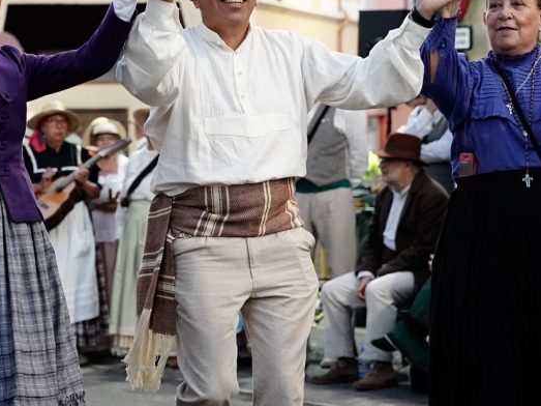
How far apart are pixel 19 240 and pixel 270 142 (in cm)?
95

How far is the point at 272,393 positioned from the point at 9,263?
1022 mm

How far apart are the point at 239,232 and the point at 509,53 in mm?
1180

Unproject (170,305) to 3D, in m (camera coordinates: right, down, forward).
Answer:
(-0.34, 0.35, 5.87)

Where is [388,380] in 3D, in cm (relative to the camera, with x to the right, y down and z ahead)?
(74, 111, 1086)

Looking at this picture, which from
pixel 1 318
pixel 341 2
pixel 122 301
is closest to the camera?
pixel 1 318

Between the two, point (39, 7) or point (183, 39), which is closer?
point (183, 39)

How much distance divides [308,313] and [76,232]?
7.23 m

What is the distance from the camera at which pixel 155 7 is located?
220 inches

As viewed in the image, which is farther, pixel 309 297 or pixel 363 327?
pixel 363 327

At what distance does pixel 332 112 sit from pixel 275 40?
20.7 ft

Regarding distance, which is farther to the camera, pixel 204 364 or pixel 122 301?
pixel 122 301

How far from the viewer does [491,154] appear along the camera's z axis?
6.06 metres

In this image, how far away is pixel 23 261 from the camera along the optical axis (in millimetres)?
5423

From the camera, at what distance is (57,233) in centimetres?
1291

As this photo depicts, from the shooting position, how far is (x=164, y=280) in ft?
19.2

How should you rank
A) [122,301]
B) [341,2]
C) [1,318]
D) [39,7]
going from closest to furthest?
[1,318] < [122,301] < [39,7] < [341,2]

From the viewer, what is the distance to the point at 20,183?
18.1 feet

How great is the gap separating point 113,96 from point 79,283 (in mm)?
17840

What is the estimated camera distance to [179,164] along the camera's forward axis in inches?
229

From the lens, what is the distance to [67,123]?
42.3 feet

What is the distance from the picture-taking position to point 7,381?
528 centimetres

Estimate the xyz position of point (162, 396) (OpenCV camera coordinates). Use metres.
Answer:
(-0.66, 1.19, 10.61)
